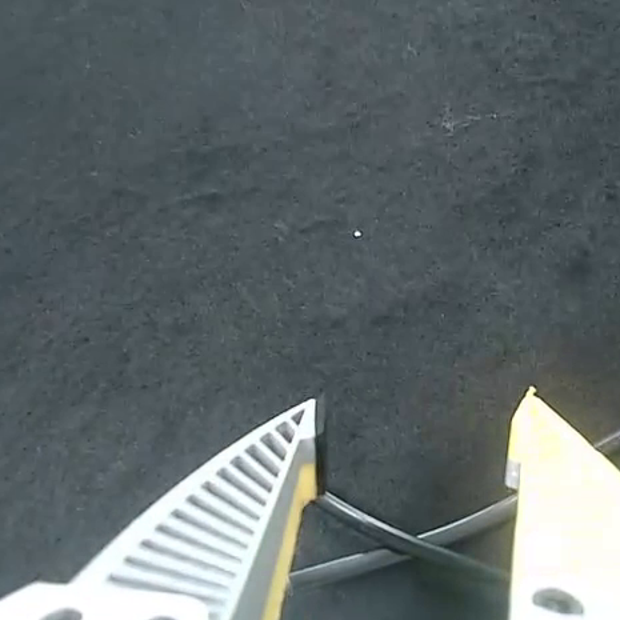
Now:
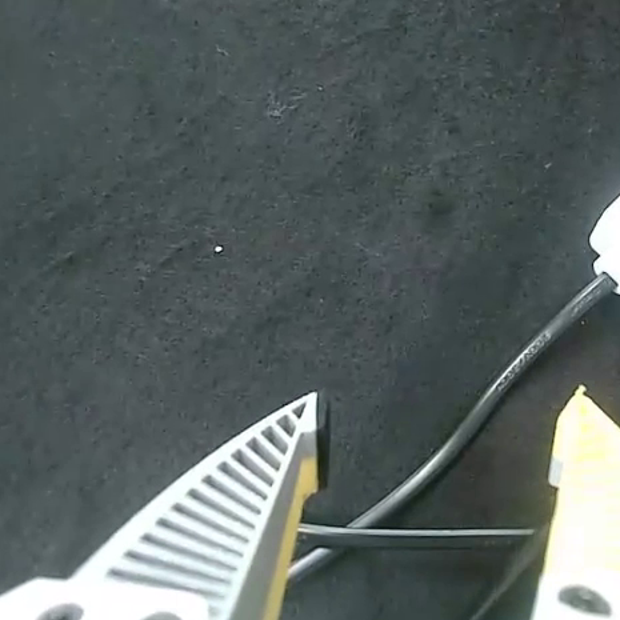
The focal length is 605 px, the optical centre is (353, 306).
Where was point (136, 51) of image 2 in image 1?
[330, 23]
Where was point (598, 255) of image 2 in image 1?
out of view
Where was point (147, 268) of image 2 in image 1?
[285, 230]
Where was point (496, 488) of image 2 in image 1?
hidden
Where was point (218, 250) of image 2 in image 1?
[356, 234]
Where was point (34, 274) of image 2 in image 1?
[175, 198]
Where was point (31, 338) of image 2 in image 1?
[156, 258]
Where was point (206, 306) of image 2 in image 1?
[331, 283]
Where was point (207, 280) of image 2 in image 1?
[338, 260]
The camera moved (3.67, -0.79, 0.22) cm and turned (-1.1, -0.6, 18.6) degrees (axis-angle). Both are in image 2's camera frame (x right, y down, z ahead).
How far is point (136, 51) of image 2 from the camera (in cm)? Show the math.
Same point in image 1: (330, 23)
Lens distortion: small
With the camera's turn undone = (330, 23) rotated by (1.1, 0.6, -18.6) degrees = (244, 31)
Disparity in x = 244 - 136 = 108 px
Pixels from centre = 244 - 353 = -109 px
Depth = (focal length · move right - pixels from centre · move ahead) / disparity = (605 · 3.67 - (-109) · 0.22) / 108 = (2220.35 - (-23.98)) / 108 = 2244.33 / 108 = 20.8 cm
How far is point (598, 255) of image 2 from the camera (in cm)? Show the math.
Same point in image 1: out of view, so can't triangulate
Depth by eye ≈ 17.3 cm
